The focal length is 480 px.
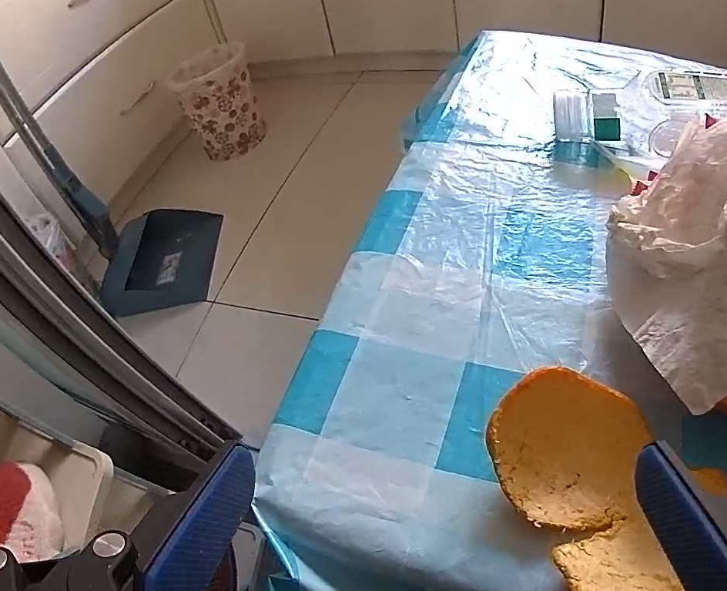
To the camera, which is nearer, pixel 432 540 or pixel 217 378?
pixel 432 540

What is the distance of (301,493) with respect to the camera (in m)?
0.202

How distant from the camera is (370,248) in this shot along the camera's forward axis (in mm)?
284

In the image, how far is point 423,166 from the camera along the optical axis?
0.323m

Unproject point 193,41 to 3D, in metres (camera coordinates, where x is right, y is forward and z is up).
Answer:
(-0.534, 1.210, 0.745)

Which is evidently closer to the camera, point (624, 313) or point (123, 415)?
point (624, 313)

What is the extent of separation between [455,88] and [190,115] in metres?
0.917

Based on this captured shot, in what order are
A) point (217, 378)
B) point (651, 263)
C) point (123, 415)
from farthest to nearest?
point (217, 378)
point (123, 415)
point (651, 263)

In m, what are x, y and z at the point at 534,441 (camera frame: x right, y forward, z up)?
(0.068, 0.175, -0.059)

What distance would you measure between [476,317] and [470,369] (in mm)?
31

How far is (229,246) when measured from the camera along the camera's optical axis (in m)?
0.986

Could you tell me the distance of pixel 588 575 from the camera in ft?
0.454

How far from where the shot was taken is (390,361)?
9.28 inches

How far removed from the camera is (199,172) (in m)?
1.186

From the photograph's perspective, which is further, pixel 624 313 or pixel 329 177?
pixel 329 177

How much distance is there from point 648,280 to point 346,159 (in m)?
0.951

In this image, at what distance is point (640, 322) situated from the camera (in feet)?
0.601

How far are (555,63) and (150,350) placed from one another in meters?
0.833

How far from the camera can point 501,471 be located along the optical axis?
0.563 ft

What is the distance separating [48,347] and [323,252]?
0.583 m

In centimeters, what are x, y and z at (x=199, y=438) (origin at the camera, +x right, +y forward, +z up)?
(-23.8, 62.8, -19.7)

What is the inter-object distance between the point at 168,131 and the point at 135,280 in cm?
52.4

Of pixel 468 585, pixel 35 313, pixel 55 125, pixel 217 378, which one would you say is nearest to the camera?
pixel 468 585
